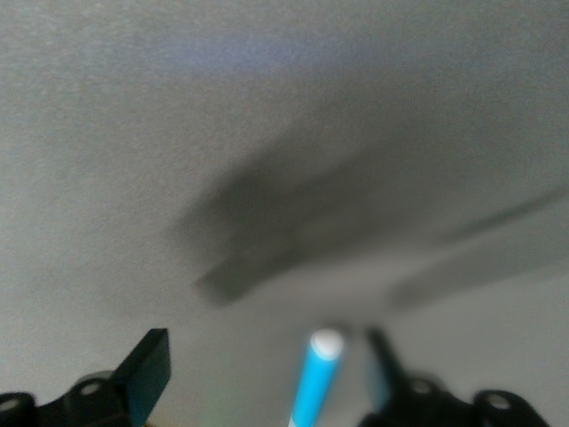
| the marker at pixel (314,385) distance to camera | 7.1 inches |
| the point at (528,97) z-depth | 3.8 inches |
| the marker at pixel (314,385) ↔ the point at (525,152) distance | 5.4 inches |
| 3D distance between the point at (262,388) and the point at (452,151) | 6.7 inches |
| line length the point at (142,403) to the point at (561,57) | 6.2 inches |
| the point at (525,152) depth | 4.2 inches |
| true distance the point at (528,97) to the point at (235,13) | 3.1 inches |
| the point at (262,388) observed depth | 8.5 inches |
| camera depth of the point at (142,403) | 5.0 inches |
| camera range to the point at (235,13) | 3.4 inches |
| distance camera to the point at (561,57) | 3.5 inches |
